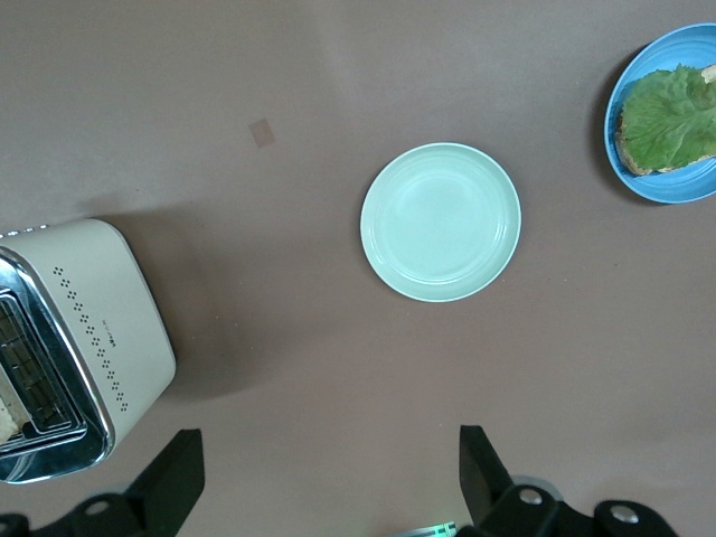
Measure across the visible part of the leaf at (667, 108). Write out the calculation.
Real span ~ 11.3 cm
Endpoints: (667, 71), (667, 170)
Span in the image = 170 - 71 = 99 px
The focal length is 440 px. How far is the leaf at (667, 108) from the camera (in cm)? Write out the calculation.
Depth = focal length * real span / span in the image = 440 * 11.3 / 99 = 50.2 cm
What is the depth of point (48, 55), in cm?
50.6
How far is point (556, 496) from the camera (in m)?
0.67
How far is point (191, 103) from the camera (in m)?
0.52
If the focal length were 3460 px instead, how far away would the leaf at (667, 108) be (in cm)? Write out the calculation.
Depth = focal length * real span / span in the image = 3460 * 11.3 / 99 = 394.9 cm
